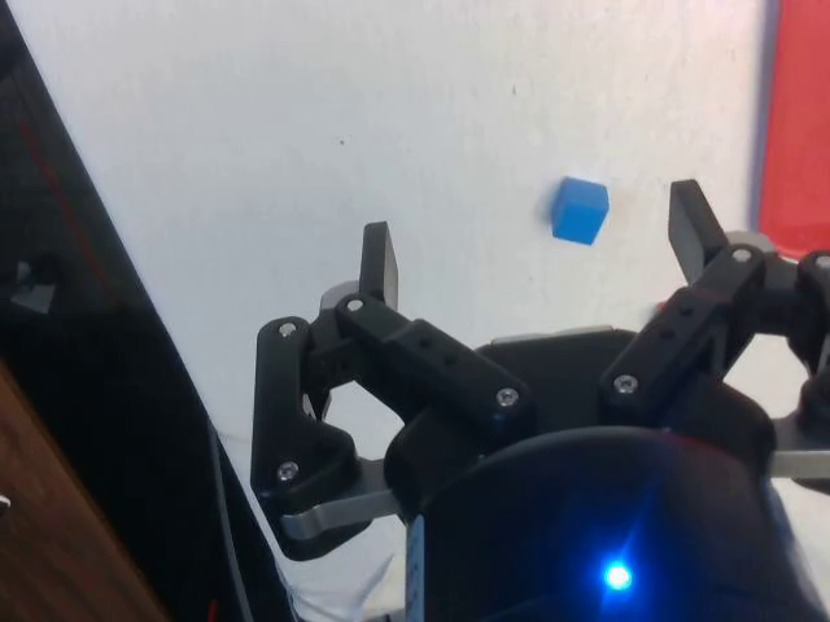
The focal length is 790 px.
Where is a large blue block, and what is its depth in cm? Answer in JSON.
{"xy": [580, 204], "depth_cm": 50.2}
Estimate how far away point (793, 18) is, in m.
0.437
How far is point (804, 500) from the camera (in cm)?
73.8
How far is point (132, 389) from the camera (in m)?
1.834
